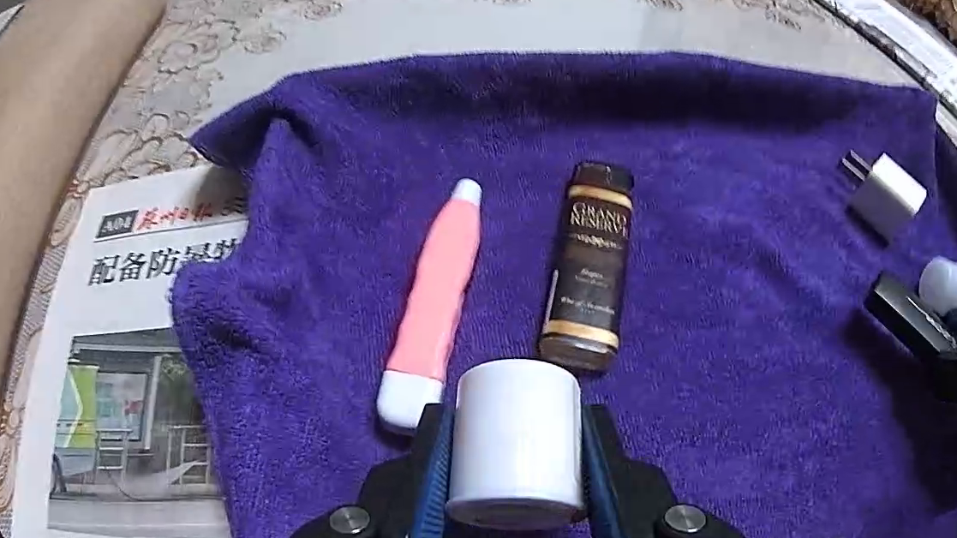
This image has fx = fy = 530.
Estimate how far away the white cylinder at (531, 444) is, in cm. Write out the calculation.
True size ≈ 2.6 cm
Edge pixels: (452, 444), (580, 444)
Apparent size = 580 - 452 = 128 px
Distance = focal length × true size / apparent size = 530 × 2.6 / 128 = 10.8 cm
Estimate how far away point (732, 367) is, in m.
0.16
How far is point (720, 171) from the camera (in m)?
0.21
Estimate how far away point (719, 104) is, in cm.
21.3
